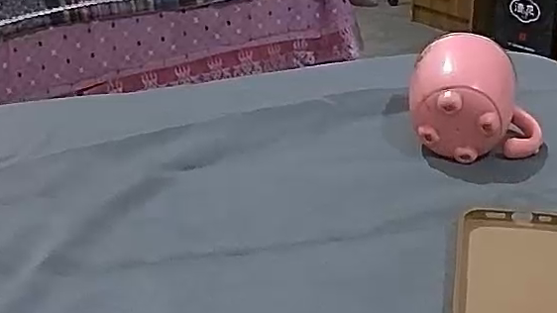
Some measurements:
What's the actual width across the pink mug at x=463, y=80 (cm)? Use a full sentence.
A grasp on the pink mug at x=463, y=80 requires a jaw opening of about 7.7 centimetres.
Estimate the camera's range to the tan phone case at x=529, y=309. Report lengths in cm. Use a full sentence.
Relative to the camera, the tan phone case at x=529, y=309 sits at a depth of 28.5 centimetres.
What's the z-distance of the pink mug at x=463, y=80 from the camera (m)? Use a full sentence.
The estimated depth of the pink mug at x=463, y=80 from the camera is 0.402 metres.
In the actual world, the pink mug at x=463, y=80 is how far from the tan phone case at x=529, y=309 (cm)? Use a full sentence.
The distance from the pink mug at x=463, y=80 to the tan phone case at x=529, y=309 is 17.3 centimetres.
